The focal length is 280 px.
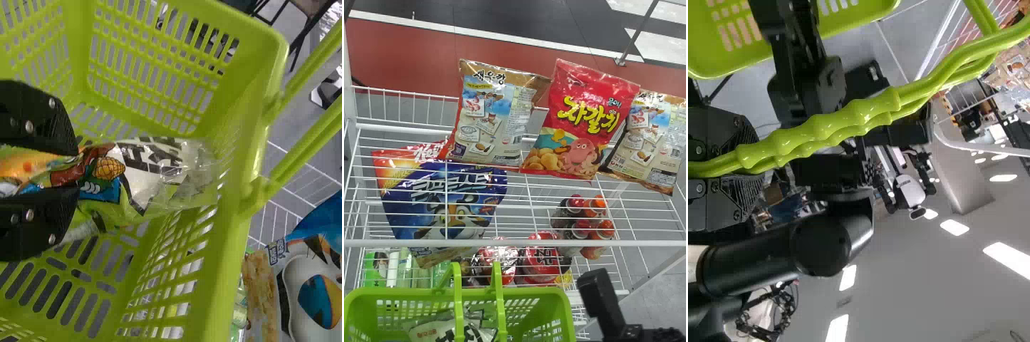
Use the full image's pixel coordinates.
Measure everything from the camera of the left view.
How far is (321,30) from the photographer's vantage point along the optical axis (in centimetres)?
294.2

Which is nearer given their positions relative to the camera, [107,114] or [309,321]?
[309,321]

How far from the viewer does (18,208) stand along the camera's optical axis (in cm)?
12.3

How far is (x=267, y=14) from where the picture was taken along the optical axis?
247.4cm

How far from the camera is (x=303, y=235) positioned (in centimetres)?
37.2

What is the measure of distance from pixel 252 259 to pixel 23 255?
0.35 meters

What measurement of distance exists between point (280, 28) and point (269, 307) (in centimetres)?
269.0

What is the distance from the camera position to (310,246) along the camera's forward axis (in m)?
0.35

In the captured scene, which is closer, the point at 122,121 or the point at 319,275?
the point at 319,275

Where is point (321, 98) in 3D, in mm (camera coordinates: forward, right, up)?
(2211, 1204, 586)

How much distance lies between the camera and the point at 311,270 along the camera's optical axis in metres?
0.33

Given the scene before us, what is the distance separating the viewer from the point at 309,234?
36.6 cm

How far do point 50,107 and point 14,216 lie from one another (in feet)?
0.19

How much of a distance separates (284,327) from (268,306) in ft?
0.11

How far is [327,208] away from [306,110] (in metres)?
1.96

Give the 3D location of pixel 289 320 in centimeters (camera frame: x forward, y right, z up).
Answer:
(32.2, 13.7, -17.4)

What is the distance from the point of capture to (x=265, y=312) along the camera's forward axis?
0.35 meters

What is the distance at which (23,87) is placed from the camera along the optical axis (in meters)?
0.12

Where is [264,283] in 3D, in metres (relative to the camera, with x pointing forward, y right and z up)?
(0.373, 0.125, -0.152)

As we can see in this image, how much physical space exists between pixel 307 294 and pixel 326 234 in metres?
0.08
